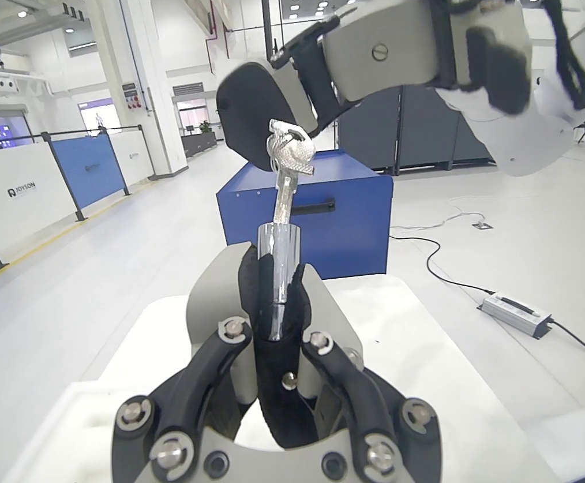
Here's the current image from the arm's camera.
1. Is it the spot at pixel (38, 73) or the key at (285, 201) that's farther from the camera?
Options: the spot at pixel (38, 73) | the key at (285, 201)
the spot at pixel (38, 73)
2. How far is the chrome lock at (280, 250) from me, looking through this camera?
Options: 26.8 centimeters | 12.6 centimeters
12.6 centimeters
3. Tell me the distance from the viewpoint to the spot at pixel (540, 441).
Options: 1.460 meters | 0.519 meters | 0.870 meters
0.519 meters
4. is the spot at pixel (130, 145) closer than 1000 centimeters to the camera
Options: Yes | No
Yes
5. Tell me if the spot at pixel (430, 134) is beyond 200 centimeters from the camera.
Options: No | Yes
Yes
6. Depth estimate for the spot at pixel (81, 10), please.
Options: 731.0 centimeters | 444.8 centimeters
444.8 centimeters
